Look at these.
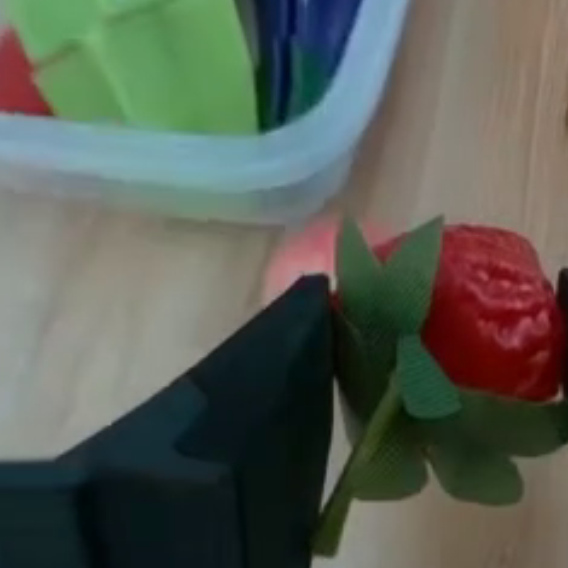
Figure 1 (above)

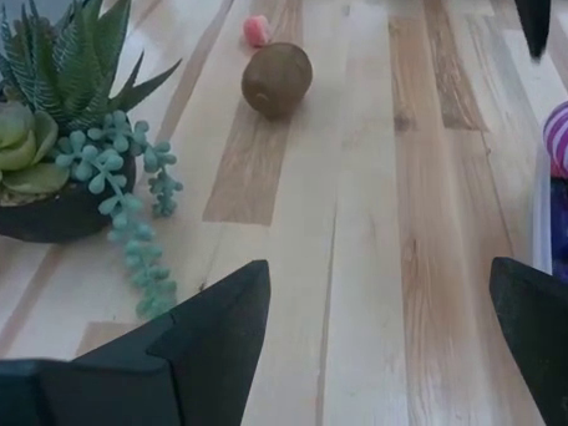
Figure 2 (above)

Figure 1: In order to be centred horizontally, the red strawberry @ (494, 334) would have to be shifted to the left.
